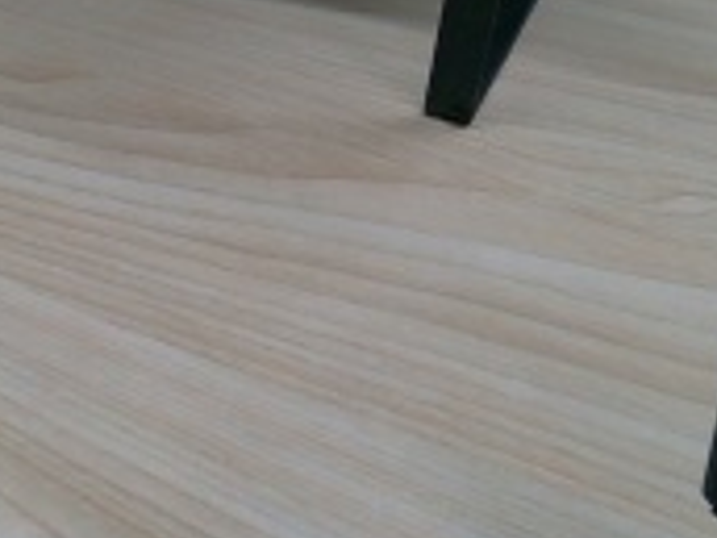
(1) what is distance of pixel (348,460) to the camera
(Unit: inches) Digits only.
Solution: 7.7
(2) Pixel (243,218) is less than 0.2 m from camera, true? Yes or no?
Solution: No.
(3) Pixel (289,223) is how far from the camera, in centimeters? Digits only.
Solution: 26.7
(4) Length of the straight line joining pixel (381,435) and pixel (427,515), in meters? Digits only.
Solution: 0.022
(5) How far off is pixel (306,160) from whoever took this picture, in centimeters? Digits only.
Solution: 29.7
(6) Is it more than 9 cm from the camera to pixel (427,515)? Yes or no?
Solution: Yes.
